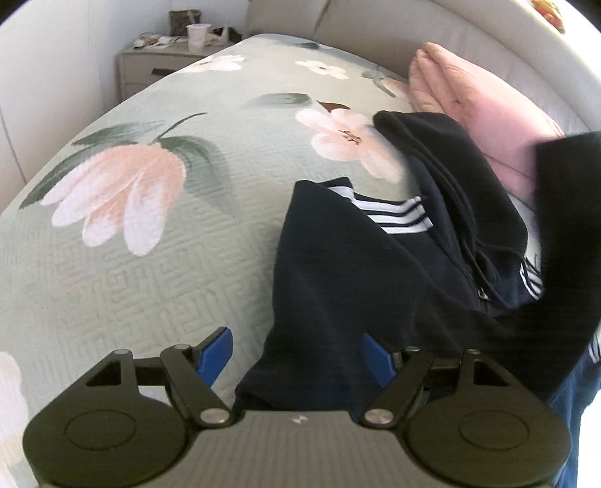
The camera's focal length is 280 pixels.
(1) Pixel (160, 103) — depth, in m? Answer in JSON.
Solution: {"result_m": 0.340}
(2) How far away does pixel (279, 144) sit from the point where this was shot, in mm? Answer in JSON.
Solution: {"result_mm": 338}
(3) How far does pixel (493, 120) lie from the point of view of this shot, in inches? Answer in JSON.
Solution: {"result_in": 15.0}
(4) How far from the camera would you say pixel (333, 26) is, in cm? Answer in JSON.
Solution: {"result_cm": 66.3}
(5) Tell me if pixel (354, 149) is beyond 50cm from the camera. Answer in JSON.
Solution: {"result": false}
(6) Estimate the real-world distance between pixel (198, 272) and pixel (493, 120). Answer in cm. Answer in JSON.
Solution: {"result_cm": 55.3}
